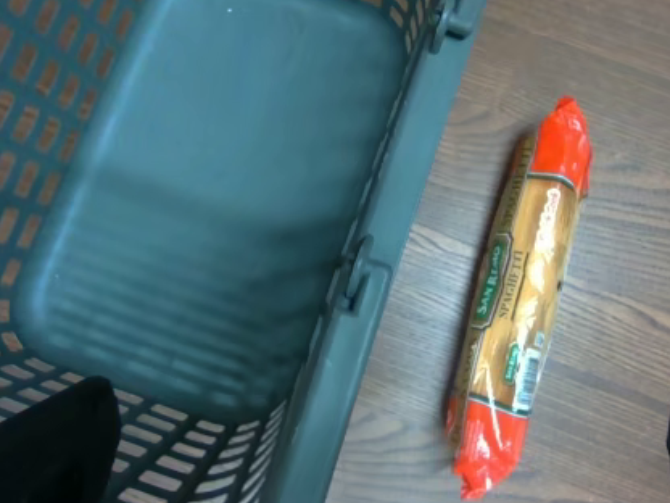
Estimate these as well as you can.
### Give me the fingertip distance to the barcode at pixel (532,360). Report lengths in millimeters. A rough figure will do. Tell me briefly.
It's 322 millimeters.

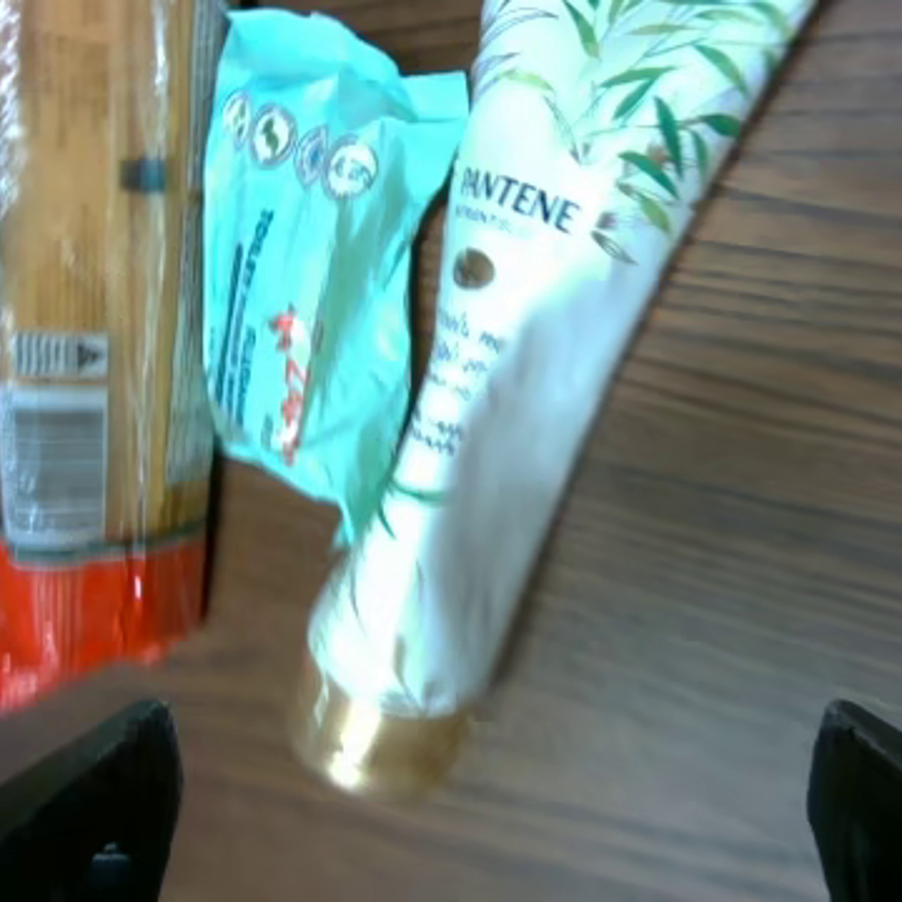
### Give me the fingertip distance to the green packet at pixel (334,134). Report lengths in millimeters. A rough figure will do. Tell me briefly.
It's 138 millimeters.

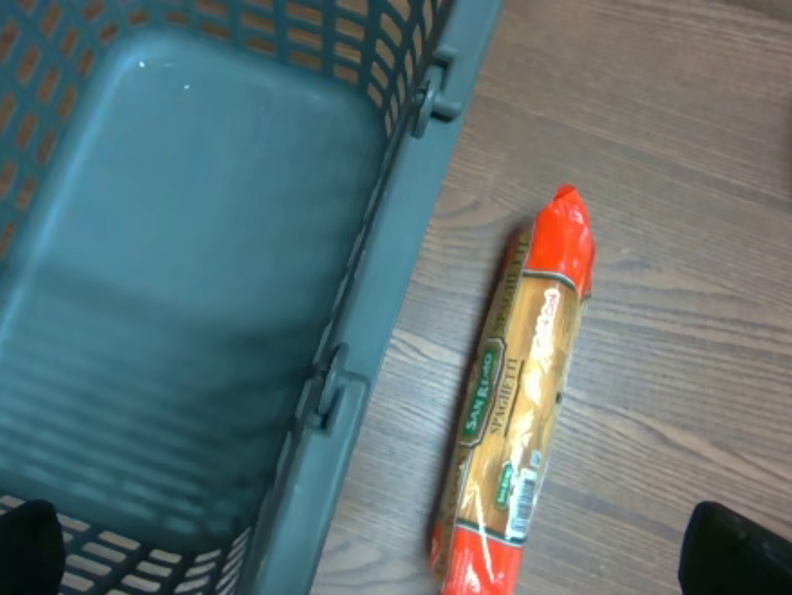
### Give me the fingertip distance to the basket at pixel (113,187). Report lengths in millimeters. A rough figure will do. Tell me briefly.
It's 416 millimeters.

